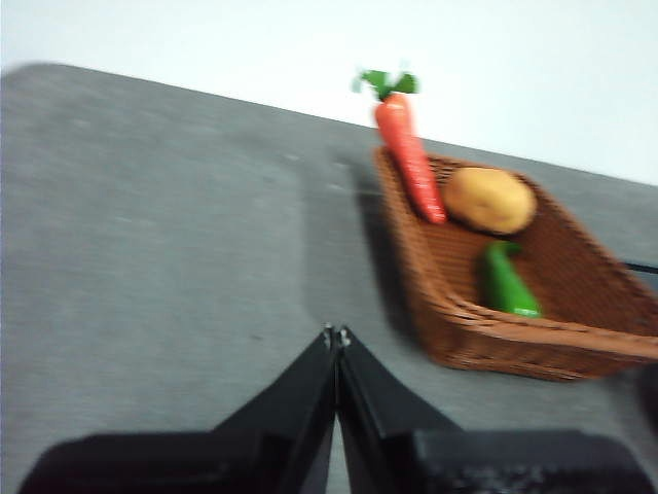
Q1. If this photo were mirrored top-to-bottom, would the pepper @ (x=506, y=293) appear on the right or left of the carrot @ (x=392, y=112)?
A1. right

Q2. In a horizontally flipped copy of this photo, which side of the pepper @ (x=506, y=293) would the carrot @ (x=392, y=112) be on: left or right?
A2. right

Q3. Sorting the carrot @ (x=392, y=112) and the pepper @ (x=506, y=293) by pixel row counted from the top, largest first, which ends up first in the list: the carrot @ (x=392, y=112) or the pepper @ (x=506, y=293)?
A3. the pepper

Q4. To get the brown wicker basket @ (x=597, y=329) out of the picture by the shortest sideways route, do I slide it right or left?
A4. right

